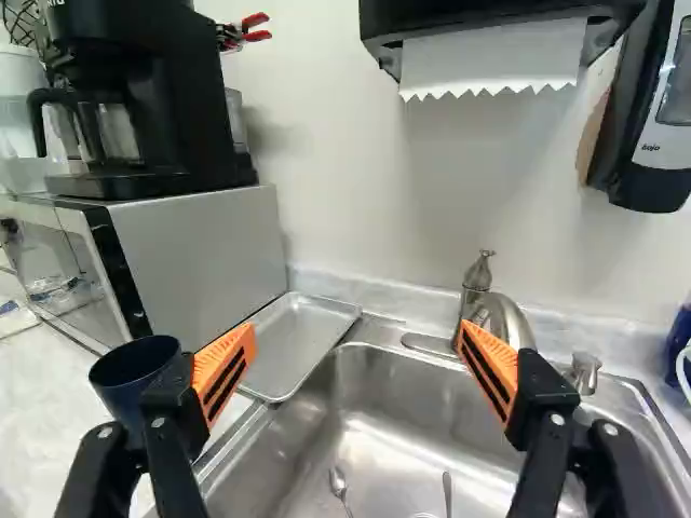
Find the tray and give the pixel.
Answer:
(286,351)

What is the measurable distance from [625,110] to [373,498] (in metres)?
0.758

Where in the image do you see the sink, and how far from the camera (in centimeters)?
(406, 454), 54.9 centimeters

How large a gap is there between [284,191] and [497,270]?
56.3 cm

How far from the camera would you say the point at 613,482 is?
0.266 ft

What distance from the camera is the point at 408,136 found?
0.532 m

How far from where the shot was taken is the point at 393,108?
20.63 inches

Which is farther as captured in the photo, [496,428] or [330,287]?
[330,287]

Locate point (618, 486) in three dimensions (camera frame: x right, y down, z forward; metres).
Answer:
(0.086, 0.071, 0.079)

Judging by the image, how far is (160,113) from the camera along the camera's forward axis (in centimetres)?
42.2

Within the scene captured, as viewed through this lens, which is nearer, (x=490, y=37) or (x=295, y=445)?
(x=490, y=37)

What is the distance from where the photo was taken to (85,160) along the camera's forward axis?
1.535 feet

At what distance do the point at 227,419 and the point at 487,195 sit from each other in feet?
2.024

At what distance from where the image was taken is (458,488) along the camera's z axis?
0.493m

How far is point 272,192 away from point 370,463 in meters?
0.642

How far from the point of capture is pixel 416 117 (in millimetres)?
514

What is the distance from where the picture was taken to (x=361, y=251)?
674 mm

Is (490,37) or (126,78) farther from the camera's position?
(126,78)

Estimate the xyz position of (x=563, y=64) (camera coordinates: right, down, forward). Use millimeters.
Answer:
(227, -225, 272)
